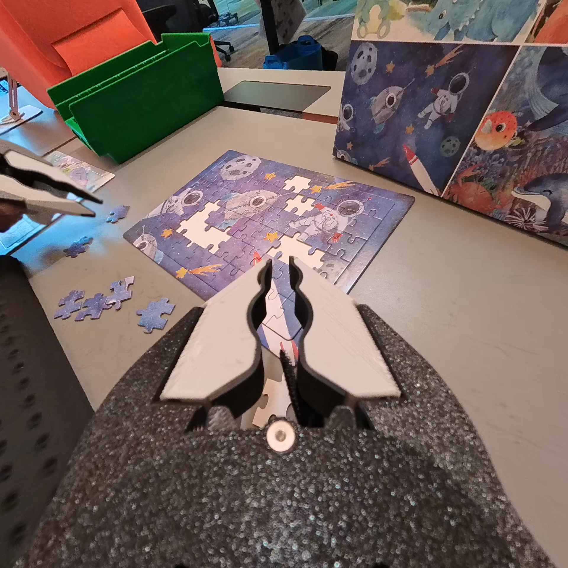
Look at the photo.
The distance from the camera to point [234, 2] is 4698 millimeters.
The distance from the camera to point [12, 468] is 164 millimeters.
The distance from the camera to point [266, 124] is 418 millimeters.
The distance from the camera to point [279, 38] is 2125 millimeters.
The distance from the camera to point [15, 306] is 267 millimeters.
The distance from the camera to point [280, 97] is 466 millimeters.
